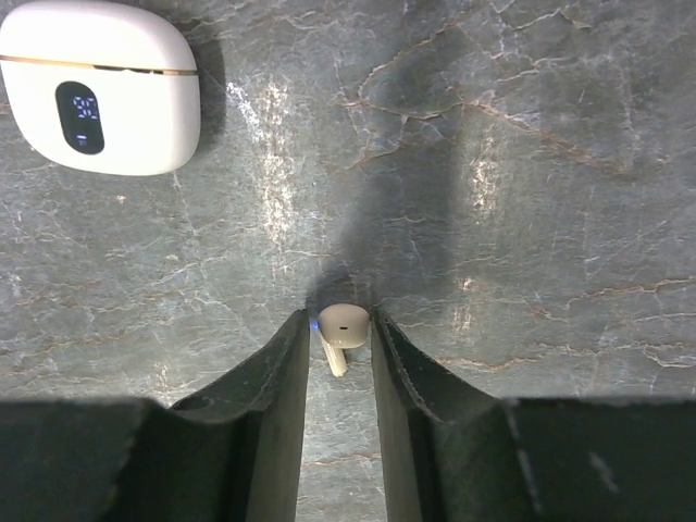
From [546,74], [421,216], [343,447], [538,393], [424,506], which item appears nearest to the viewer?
[424,506]

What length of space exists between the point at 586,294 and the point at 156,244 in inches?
5.84

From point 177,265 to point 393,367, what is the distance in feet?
0.318

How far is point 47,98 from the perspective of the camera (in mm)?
112

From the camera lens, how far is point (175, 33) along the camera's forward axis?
112mm

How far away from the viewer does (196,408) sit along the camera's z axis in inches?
2.76

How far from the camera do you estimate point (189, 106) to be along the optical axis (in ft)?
0.384

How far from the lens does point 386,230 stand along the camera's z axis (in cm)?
13.8

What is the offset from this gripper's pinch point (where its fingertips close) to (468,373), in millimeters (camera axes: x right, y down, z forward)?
(47, 20, 7)

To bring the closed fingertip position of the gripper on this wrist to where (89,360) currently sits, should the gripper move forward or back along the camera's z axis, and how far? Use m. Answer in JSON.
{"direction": "forward", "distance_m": 0.032}

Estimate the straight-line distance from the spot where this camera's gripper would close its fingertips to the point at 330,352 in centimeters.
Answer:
1.4

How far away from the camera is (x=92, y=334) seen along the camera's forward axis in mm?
175

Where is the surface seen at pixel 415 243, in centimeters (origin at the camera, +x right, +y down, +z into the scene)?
(2.3, -0.6, 13.8)

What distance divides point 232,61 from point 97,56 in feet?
0.115

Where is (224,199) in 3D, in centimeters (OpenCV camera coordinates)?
(-4.1, -2.1, 14.2)

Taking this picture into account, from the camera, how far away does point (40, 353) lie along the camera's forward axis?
0.184 metres

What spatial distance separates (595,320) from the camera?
0.459ft

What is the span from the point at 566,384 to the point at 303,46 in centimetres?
14.3

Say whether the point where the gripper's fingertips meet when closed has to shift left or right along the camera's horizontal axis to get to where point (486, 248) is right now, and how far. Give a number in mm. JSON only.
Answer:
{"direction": "right", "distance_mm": 47}

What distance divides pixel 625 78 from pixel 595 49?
0.45 inches

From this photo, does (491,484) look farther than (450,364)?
No

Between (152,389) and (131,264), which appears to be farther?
(152,389)

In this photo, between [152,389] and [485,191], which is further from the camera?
[152,389]

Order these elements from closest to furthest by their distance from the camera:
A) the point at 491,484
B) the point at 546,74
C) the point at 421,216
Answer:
the point at 491,484
the point at 546,74
the point at 421,216

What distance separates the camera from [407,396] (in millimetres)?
77

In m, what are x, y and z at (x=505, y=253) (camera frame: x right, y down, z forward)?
(0.051, -0.003, 0.135)
